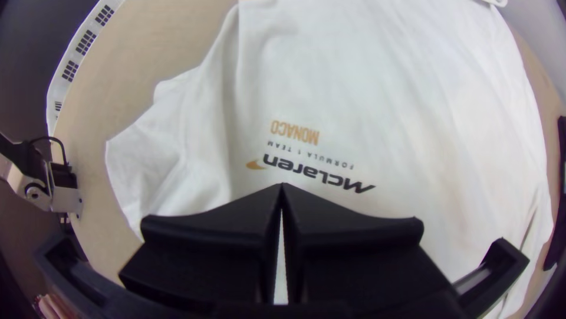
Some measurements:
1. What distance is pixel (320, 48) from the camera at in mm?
156 millimetres.
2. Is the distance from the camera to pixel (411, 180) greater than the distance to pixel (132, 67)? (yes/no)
No.
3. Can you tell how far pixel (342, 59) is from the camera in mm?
152 millimetres.
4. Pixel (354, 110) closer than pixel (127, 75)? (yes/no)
Yes.
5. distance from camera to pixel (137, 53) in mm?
220 millimetres.
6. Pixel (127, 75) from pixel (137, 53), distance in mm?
36 millimetres.
